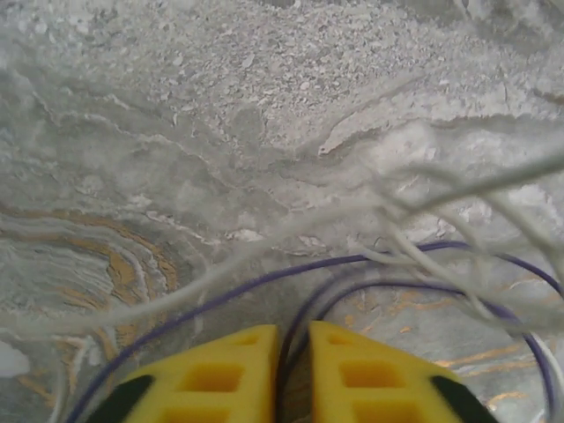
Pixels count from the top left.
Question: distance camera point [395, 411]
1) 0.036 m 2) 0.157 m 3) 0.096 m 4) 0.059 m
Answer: 4)

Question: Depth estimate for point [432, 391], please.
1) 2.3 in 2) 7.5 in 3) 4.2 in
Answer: 1)

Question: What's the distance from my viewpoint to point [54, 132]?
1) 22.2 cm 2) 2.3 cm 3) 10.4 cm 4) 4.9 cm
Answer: 3)

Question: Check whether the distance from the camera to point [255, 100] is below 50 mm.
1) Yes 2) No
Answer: 2)

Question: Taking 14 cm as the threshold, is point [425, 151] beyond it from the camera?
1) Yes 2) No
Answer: 2)

